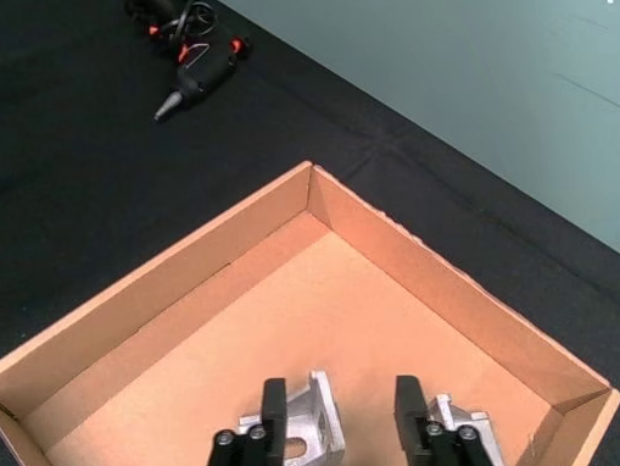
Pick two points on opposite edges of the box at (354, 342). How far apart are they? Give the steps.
True span ~ 24.3 cm
Edges: (27, 342), (554, 342)
Span in pixels = 554 - 27 = 527 px
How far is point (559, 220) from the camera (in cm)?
33.7
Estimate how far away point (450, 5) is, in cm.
60.4
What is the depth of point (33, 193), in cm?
30.6
